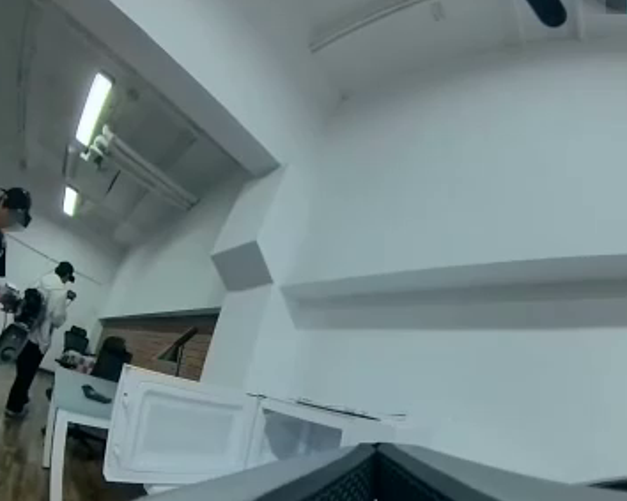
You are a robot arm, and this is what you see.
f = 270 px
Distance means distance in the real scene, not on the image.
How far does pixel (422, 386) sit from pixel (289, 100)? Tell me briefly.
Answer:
roughly 174 centimetres
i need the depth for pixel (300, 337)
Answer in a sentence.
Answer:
It's about 122 centimetres away.
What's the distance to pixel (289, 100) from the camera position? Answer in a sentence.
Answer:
It's roughly 166 centimetres from the lens.
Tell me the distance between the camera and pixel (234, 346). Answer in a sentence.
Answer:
I'd say 119 centimetres.
